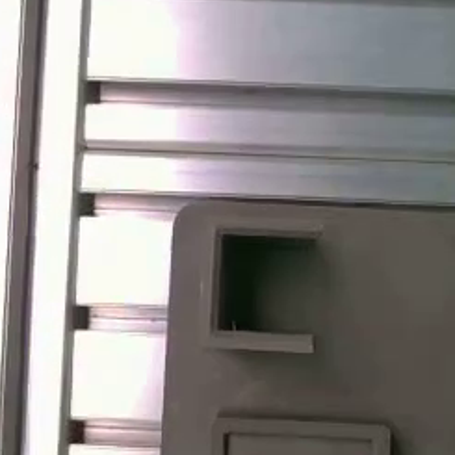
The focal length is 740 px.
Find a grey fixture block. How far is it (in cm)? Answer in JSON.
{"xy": [242, 441], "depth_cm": 24.1}
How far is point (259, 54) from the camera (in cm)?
26.2
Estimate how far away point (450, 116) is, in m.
0.26
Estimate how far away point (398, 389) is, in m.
0.25
